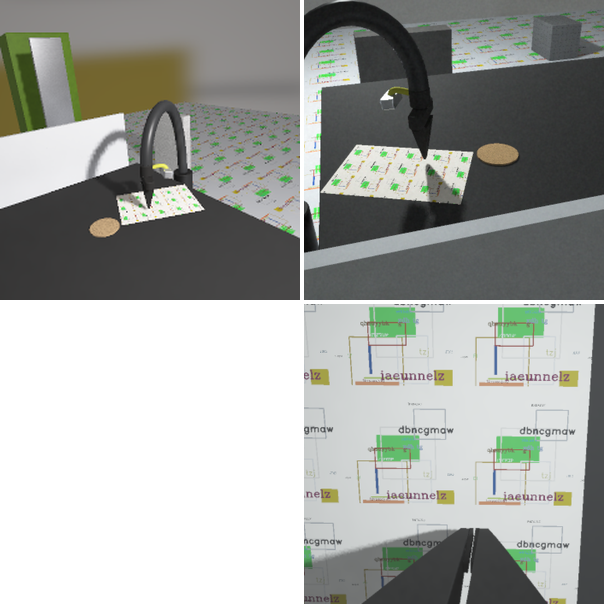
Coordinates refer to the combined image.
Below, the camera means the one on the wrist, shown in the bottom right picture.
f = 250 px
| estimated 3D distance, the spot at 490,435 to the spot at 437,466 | 3.4 cm |
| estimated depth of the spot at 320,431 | 14.9 cm |
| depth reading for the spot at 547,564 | 14.5 cm |
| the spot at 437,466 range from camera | 14.3 cm |
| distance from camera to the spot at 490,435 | 13.5 cm |
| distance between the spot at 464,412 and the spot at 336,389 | 6.9 cm |
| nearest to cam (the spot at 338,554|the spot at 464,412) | the spot at 464,412 |
